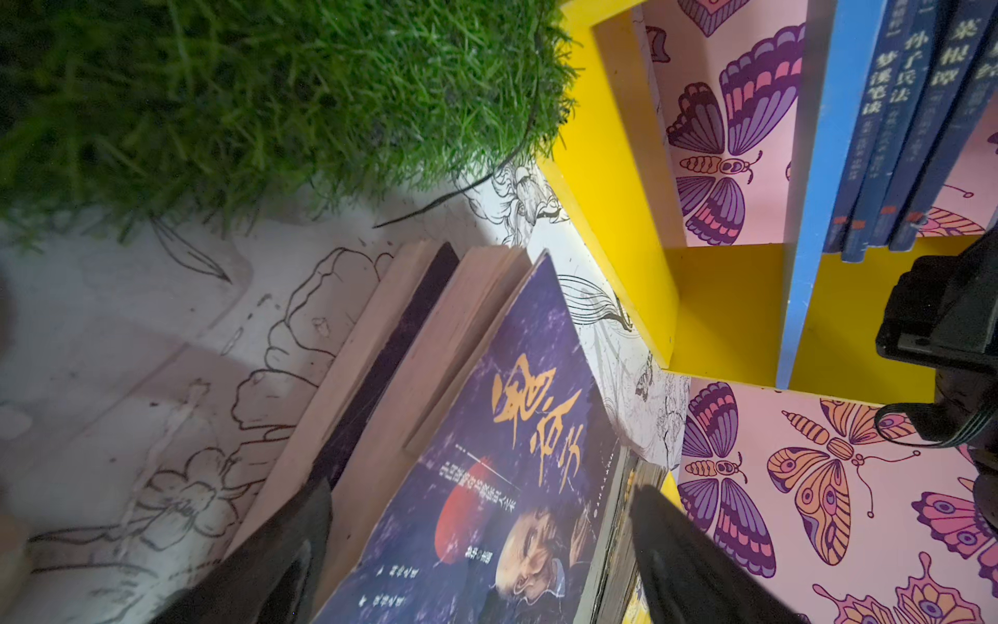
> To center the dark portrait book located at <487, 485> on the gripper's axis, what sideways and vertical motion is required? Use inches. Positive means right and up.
[0.2, -1.5]
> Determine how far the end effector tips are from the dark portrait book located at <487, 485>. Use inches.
2.0
